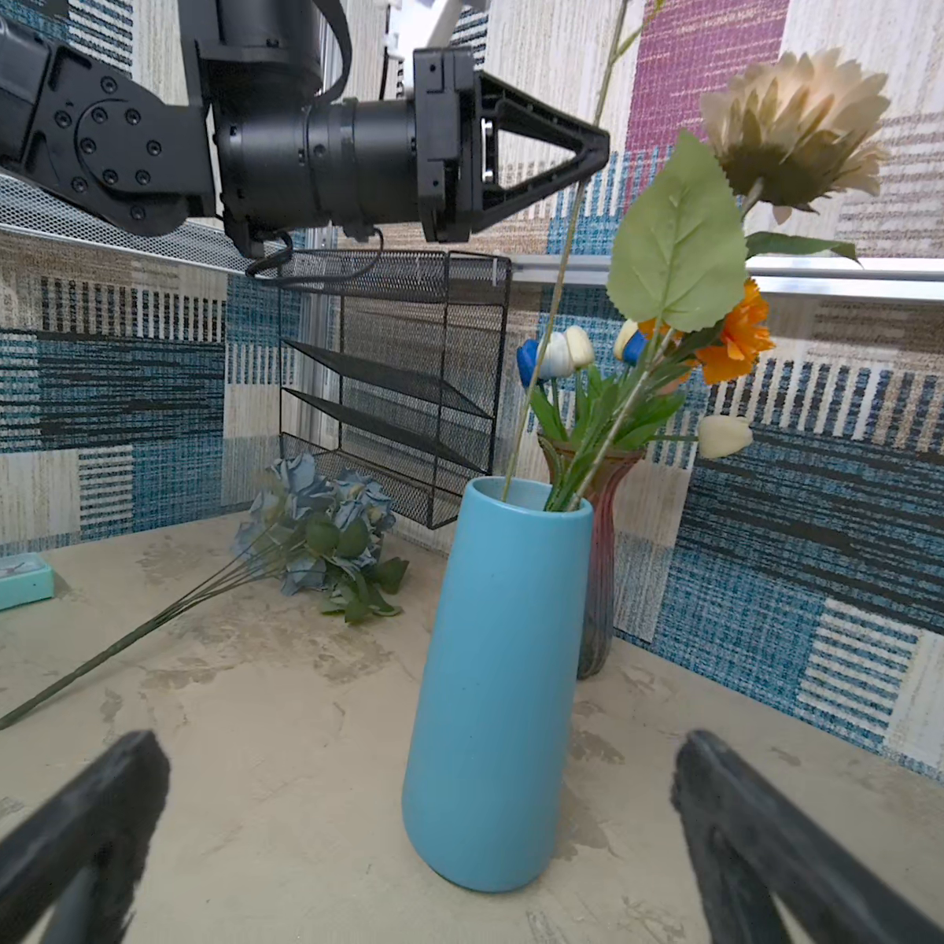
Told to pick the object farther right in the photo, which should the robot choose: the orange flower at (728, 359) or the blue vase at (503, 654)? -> The orange flower
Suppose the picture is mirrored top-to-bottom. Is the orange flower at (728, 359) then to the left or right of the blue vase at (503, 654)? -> Right
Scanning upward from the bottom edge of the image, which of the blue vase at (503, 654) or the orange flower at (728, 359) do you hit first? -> The blue vase
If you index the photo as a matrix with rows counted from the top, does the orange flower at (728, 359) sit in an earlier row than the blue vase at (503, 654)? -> Yes
